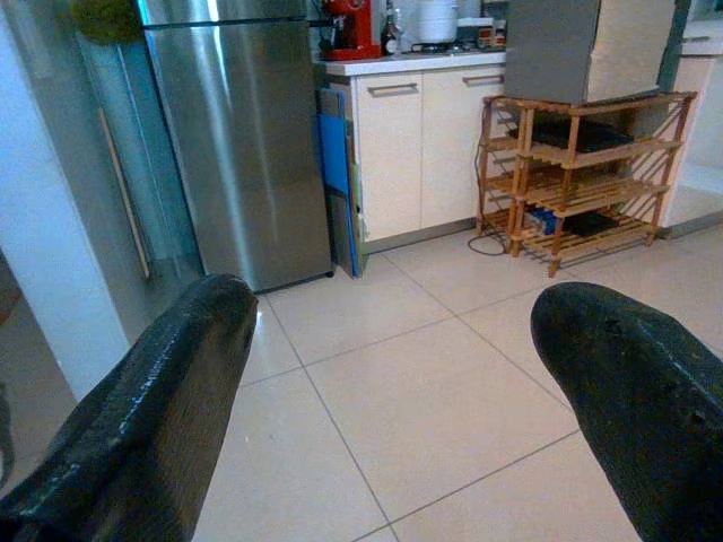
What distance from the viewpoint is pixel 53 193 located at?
85.9 centimetres

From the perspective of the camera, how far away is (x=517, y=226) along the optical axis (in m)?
1.673

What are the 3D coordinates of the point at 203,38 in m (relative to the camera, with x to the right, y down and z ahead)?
(-0.419, -0.604, 1.212)

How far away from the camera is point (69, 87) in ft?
3.516

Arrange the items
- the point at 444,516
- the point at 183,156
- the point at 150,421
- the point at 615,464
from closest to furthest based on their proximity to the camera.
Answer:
the point at 150,421 < the point at 615,464 < the point at 444,516 < the point at 183,156

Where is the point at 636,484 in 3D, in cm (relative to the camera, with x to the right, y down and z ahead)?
(4.4, 3.5, 7.3)

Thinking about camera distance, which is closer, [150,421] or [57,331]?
[150,421]

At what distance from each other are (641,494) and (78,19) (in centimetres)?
164.7

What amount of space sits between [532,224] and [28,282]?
1530mm

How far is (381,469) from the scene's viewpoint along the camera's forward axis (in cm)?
96.3

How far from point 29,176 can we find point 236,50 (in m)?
0.657

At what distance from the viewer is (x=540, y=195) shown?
5.211 feet

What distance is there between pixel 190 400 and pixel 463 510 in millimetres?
954

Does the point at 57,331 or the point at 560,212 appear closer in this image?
the point at 57,331

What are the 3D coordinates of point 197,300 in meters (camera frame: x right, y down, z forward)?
(-0.030, 0.007, 0.084)

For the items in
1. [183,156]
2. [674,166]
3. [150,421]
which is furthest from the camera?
[674,166]

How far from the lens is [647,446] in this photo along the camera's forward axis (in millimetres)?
70

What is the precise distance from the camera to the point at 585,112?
1.358 metres

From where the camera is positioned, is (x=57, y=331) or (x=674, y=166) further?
(x=674, y=166)

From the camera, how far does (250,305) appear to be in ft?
0.335

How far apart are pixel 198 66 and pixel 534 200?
44.93 inches

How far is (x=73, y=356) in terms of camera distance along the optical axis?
988 millimetres

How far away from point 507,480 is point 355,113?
113.2 cm
